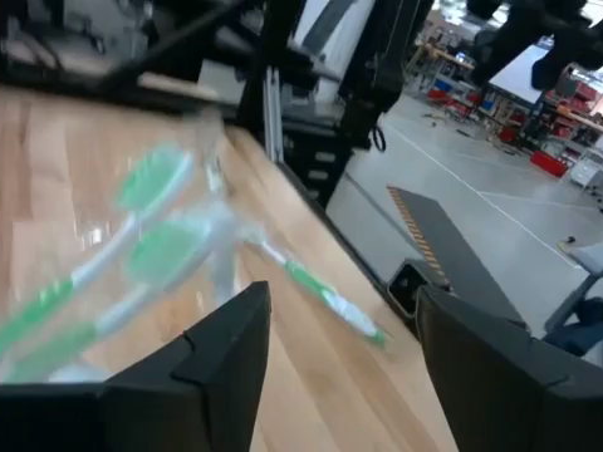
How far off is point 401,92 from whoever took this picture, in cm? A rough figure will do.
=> 77 centimetres from the camera.
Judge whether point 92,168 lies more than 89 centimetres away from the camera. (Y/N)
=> N
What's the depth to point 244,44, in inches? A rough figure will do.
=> Estimated at 38 inches.
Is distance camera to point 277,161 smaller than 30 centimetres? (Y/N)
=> N
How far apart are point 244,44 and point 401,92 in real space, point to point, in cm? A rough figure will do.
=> They're about 41 centimetres apart.
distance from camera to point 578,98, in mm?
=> The camera is 4651 millimetres from point 578,98.
